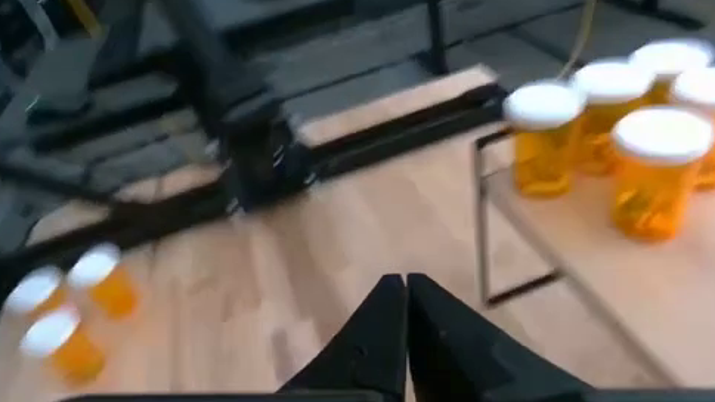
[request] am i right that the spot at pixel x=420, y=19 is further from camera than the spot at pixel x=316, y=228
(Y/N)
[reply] Y
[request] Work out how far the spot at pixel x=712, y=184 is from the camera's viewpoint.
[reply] ~295 millimetres
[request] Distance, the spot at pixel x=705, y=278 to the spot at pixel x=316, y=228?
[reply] ~408 millimetres
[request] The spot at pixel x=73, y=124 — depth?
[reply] ~854 millimetres
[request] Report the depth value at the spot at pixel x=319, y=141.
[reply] ~747 millimetres
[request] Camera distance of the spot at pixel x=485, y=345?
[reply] ~69 millimetres
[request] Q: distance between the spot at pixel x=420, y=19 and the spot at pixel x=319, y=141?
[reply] ~2967 millimetres
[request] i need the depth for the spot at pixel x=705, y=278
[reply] ~249 millimetres
